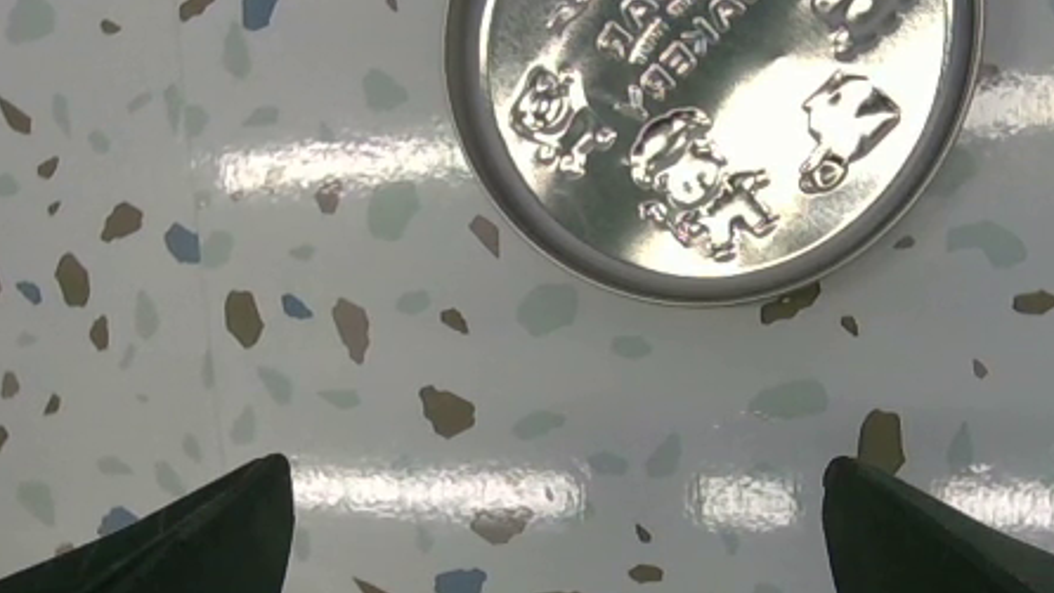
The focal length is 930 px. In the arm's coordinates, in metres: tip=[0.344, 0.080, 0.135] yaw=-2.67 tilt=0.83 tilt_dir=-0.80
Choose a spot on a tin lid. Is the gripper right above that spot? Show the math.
Tin lid: pixel (714, 36)
Going straight down, the gripper lands at: (693, 391)
Gap right in the picture ≈ 0.006 m
Gap up in the picture ≈ 0.096 m
Picture right, in the arm's axes = (cos(yaw), sin(yaw)) = (cos(-2.67), sin(-2.67)) = (-0.891, -0.454)
Picture up, in the arm's axes = (-sin(yaw), cos(yaw)) = (0.454, -0.891)
Move = gap right × picture right + gap up × picture up = 0.006 × (-0.891, -0.454) + 0.096 × (0.454, -0.891) = (0.038, -0.088) m
New position = tip + move = (0.344, 0.080) + (0.038, -0.088) = (0.382, -0.008) m
Length of the move = √(0.038² + (-0.088)²) = 0.096 m
Lined up (within 0.02 m)? 0.096 ≥ 0.02, so no
